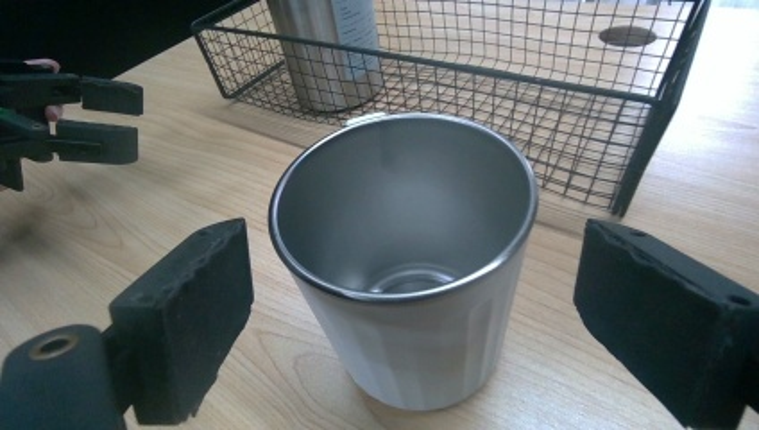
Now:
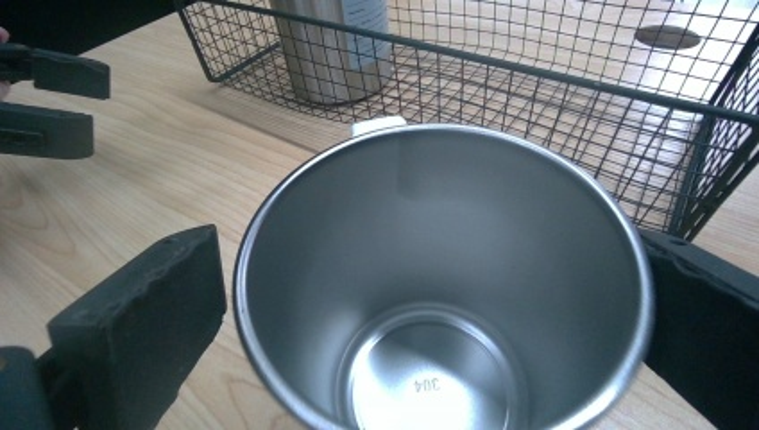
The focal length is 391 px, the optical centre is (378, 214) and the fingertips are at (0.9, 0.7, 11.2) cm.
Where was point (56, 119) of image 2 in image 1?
[110, 131]
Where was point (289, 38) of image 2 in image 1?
[292, 57]
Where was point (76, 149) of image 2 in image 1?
[126, 156]
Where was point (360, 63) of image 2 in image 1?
[354, 75]
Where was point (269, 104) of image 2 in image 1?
[277, 115]
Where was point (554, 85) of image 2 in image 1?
[510, 83]
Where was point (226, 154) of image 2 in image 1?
[243, 159]
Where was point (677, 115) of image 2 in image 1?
[629, 103]
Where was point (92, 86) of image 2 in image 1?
[129, 105]
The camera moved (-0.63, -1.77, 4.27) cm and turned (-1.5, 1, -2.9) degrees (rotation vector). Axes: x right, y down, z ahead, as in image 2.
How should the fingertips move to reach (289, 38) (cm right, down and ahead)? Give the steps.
Match in image 1: (292, 57)
Lens distortion: small
Without the rotation = (292, 57) rotated by (1.5, -1, 2.9) degrees = (292, 40)
Shift in x = 292 - 289 = 3 px, too small to triangulate
Estimated depth ≈ 28.4 cm
Right of the camera ≈ -6.6 cm
Down from the camera ≈ -12.9 cm
Offset = (right, down, depth) - fingertips = (-6.6, -12.9, 28.4) - (0.9, 0.7, 11.2) = (-7.5, -13.6, 17.2) cm
Between the fingers? no
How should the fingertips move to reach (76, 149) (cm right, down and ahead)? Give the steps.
Match in image 1: (126, 156)
Lens distortion: small
Without the rotation = (126, 156) rotated by (1.5, -1, 2.9) degrees = (119, 132)
Shift in x = 119 - 76 = 43 px
Pixels from centre = 119 - 378 = -259 px
Depth = (focal length · move right - pixels from centre · move ahead) / shift = (391 · (-0.63) - (-259) · 4.27) / 43 = (-246.33 - (-1105.93)) / 43 = 859.6 / 43 = 20.0 cm
Right of the camera ≈ -15.7 cm
Down from the camera ≈ -3.4 cm
Offset = (right, down, depth) - fingertips = (-15.7, -3.4, 20.0) - (0.9, 0.7, 11.2) = (-16.6, -4.1, 8.8) cm
Between the fingers? no
